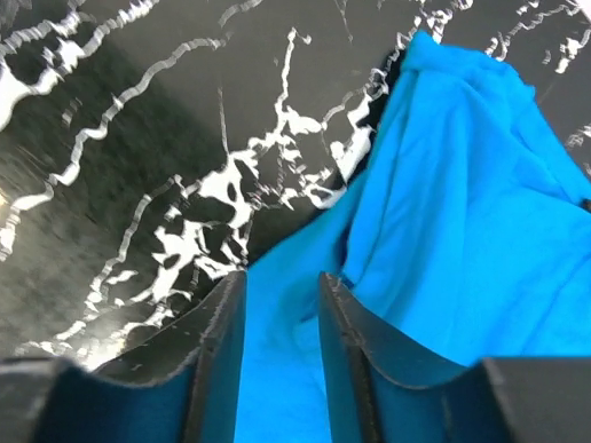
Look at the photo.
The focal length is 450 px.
Prompt: Please verify whether the lens is less than 11 centimetres from pixel <245, 42>. Yes or no?
Response: No

Prompt: Please verify whether the lens is less than 15 centimetres from pixel <521, 102>. Yes or no?
Response: No

Prompt: Please verify whether the lens is less than 10 centimetres from pixel <315, 370>. Yes or no?
Response: No

Prompt: Please verify whether the lens is less than 7.1 centimetres from pixel <237, 368>. Yes or no?
Response: No

Prompt: Please verify whether the lens is less than 20 centimetres from pixel <490, 2>. Yes or no?
Response: No

Prompt: Please verify whether the lens is less than 30 centimetres from pixel <210, 12>. Yes or no?
Response: Yes

Prompt: Tell me how far into the scene pixel <272, 34> sits, measured from the camera. Answer in centimetres.
Response: 22.3

